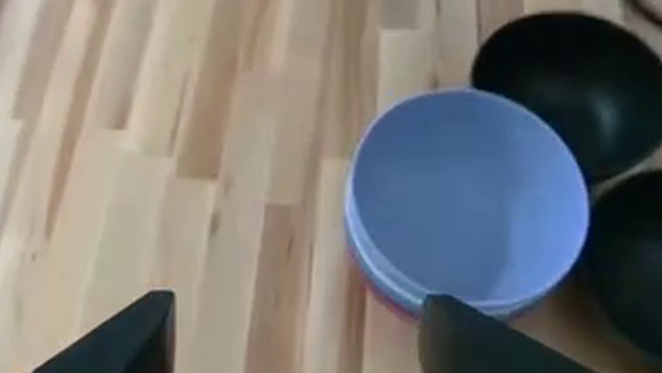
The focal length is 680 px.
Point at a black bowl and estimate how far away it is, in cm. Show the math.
Pixel: (561, 61)
Edge pixels: (512, 24), (656, 147)
Apparent size = √((656 - 512)² + (147 - 24)²) = 189 px
Actual size ≈ 14.9 cm
Distance from the camera = focal length · actual size / apparent size = 680 · 14.9 / 189 = 53.6 cm
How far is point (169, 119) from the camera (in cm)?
62.2
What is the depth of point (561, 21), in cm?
55.5
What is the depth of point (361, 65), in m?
0.63
